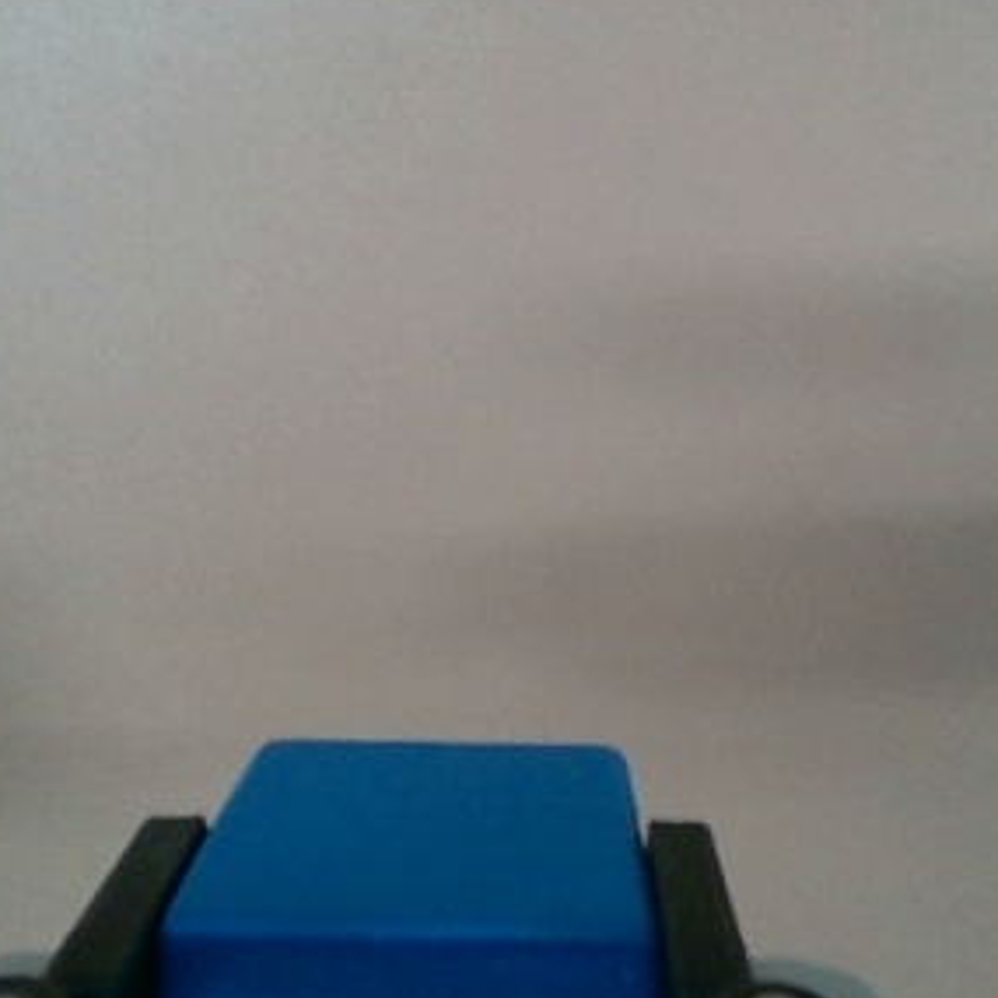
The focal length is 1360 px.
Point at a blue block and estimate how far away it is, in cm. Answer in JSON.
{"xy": [411, 926], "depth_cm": 12.7}
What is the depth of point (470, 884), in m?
0.134
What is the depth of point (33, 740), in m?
0.463
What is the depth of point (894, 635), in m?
0.449
